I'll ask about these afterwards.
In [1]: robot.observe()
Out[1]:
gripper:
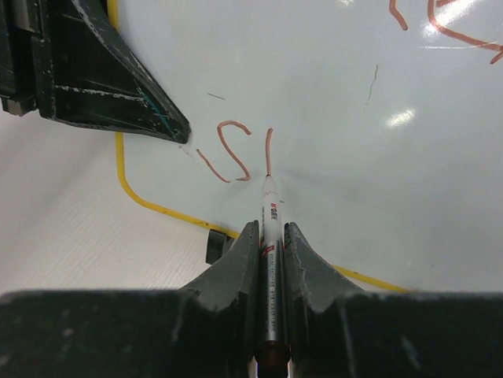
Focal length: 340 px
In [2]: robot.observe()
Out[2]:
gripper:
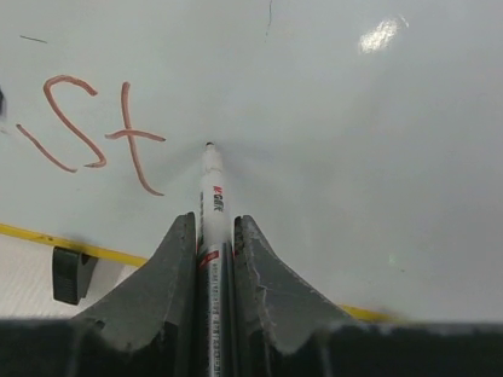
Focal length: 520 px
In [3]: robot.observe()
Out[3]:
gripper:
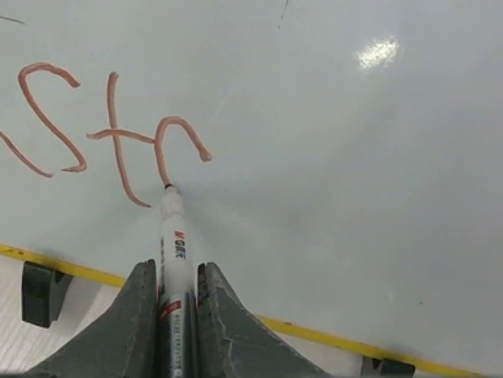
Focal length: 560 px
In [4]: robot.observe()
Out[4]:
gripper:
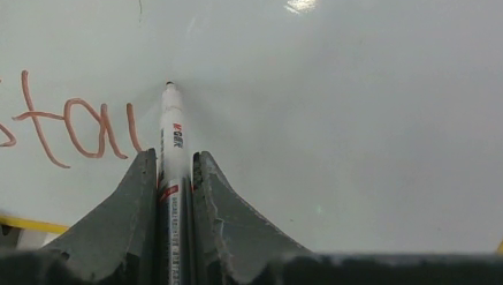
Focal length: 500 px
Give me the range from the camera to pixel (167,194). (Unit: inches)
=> 4.7 inches
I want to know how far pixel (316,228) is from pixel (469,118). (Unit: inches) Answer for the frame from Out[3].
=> 2.5 inches
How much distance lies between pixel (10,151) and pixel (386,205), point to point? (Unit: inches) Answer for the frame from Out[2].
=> 6.5 inches
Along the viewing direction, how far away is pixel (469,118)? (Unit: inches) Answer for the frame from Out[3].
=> 7.4 inches
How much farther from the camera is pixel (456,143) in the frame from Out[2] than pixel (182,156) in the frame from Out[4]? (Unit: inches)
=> 2.6 inches
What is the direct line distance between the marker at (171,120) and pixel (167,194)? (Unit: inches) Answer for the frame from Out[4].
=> 1.6 inches
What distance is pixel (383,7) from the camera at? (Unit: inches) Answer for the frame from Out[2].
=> 7.0 inches
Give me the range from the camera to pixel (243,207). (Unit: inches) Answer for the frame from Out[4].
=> 4.0 inches
